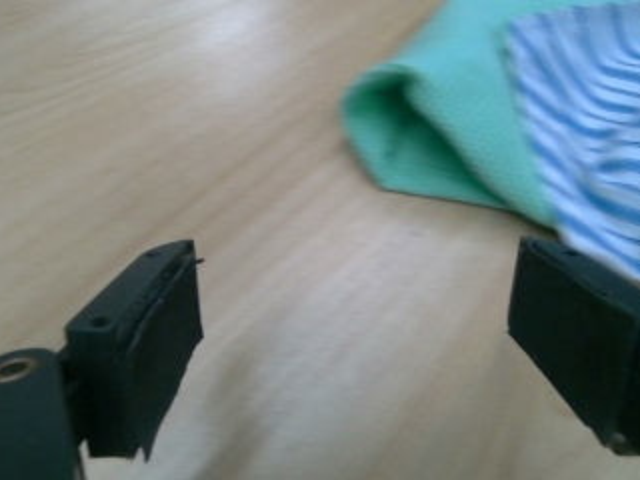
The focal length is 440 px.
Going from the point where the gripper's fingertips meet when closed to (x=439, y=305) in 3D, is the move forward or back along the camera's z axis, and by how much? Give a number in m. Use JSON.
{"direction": "forward", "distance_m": 0.028}

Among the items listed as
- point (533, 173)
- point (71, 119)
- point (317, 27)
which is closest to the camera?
point (533, 173)

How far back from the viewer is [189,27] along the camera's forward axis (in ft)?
0.672

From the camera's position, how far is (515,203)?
0.150 m

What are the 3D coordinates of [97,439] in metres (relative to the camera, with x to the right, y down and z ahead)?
(-0.034, 0.031, 0.066)

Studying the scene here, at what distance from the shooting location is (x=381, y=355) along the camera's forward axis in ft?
0.436

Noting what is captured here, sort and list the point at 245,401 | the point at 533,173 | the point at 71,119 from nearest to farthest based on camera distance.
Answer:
the point at 245,401
the point at 533,173
the point at 71,119

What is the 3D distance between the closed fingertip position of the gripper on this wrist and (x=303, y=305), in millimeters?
32

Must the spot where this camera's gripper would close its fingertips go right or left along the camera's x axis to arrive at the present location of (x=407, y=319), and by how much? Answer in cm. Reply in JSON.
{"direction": "right", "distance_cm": 2.1}

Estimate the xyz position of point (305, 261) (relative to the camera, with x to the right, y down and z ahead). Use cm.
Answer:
(-0.5, 0.7, 14.7)

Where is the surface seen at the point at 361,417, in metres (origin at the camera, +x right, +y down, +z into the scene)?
(0.012, 0.051, 0.124)

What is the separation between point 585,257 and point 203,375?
4.07 inches

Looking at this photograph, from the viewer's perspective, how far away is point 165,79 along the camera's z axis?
18.7 cm

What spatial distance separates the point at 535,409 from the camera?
0.416 ft

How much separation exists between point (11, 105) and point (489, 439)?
8.57 inches

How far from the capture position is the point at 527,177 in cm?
14.5

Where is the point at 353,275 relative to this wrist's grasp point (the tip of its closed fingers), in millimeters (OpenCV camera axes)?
(4, 4, 32)

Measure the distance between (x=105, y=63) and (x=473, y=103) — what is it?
0.158 m

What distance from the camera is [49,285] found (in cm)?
14.0

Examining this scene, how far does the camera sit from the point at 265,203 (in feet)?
0.518

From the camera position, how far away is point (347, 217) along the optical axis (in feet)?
0.513

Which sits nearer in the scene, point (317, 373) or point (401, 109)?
point (317, 373)

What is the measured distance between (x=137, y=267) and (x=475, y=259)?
11.1cm

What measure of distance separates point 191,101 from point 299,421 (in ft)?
0.438

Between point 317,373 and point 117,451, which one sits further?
point 317,373

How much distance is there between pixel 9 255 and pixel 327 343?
11.3cm

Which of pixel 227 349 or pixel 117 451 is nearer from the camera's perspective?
pixel 117 451
